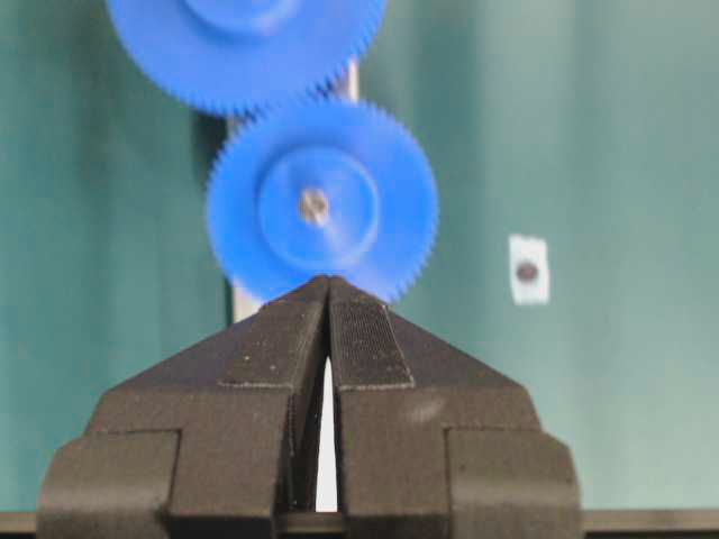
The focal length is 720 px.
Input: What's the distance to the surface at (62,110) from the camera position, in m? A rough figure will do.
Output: Roughly 0.37 meters from the viewpoint.
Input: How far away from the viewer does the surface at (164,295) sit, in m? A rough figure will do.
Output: The depth is 0.36 meters.
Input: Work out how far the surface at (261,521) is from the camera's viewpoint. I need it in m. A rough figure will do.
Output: That's 0.08 meters.
